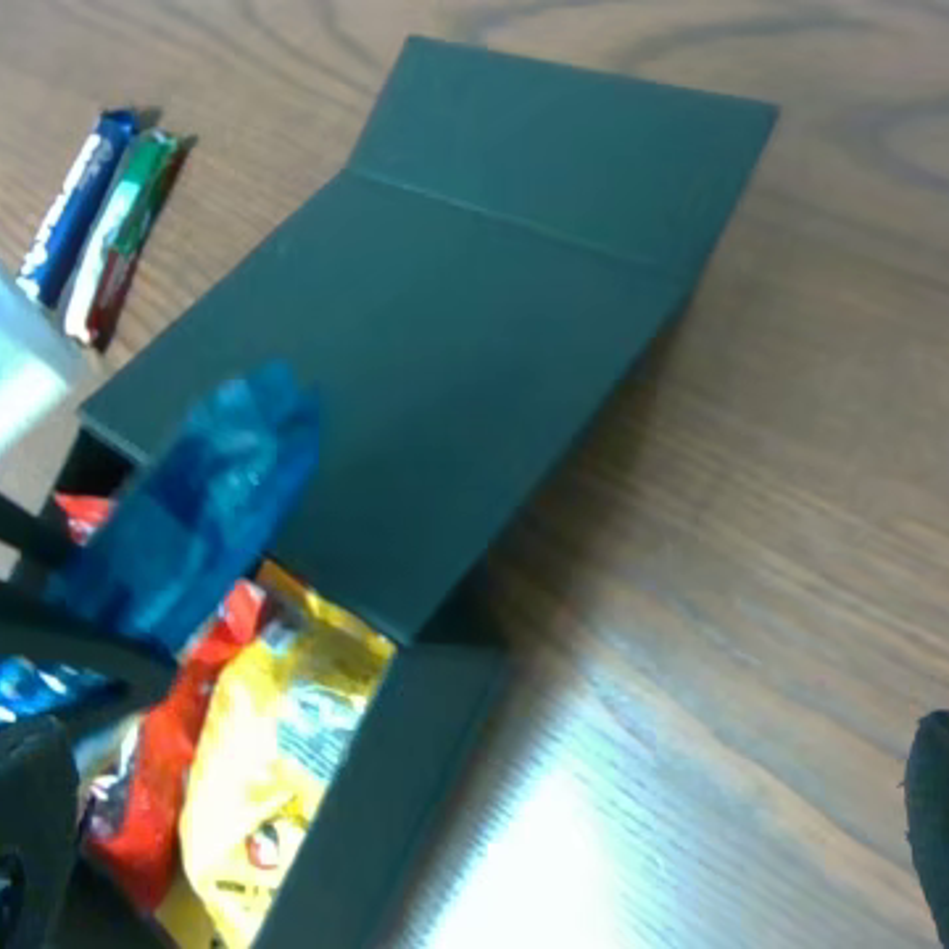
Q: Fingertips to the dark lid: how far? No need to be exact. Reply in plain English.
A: About 303 mm.
